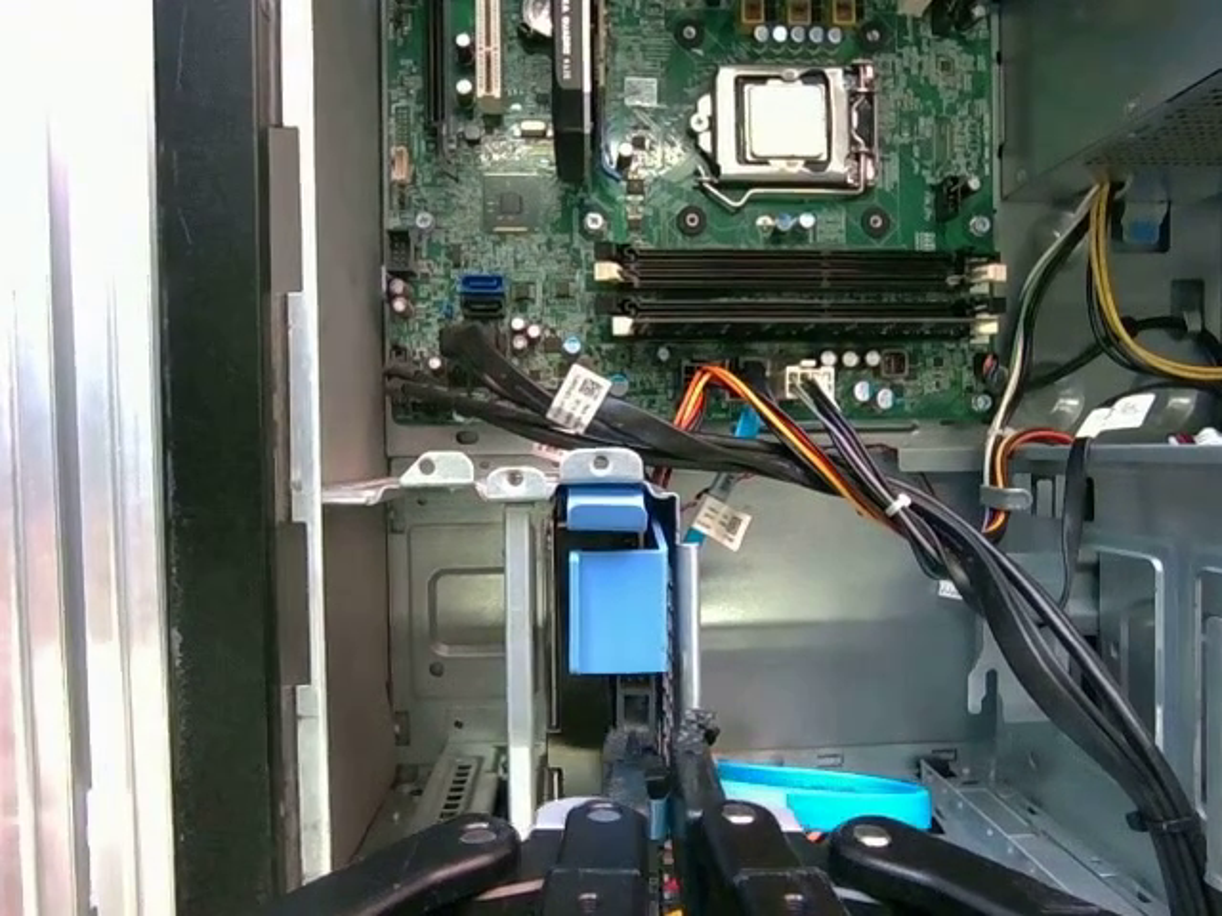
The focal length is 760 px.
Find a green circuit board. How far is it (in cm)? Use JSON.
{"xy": [447, 186], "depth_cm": 29.5}
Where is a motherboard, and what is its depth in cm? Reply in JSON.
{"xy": [652, 189], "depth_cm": 29.9}
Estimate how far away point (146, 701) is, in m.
0.309
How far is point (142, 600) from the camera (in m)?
0.308
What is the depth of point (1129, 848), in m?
0.240
